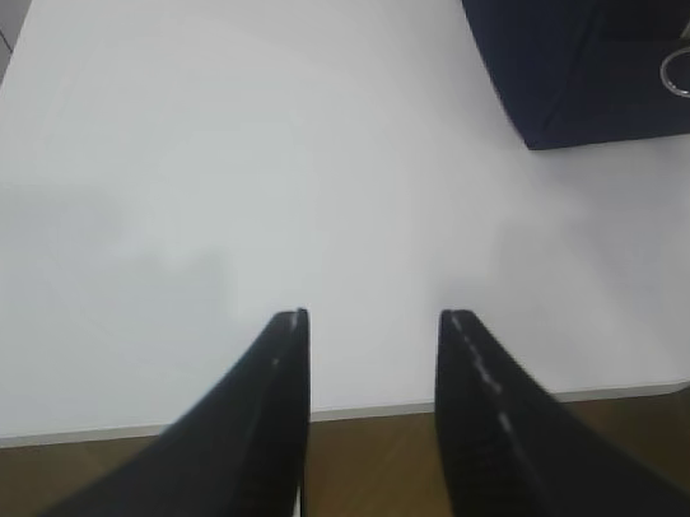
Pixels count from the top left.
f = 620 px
**Tell me how the hand must move, in its own frame, to be at the bag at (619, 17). I need it in centimeters. Round it. Just the number. Count right and up and forward as positive.**
[13, 4, 23]

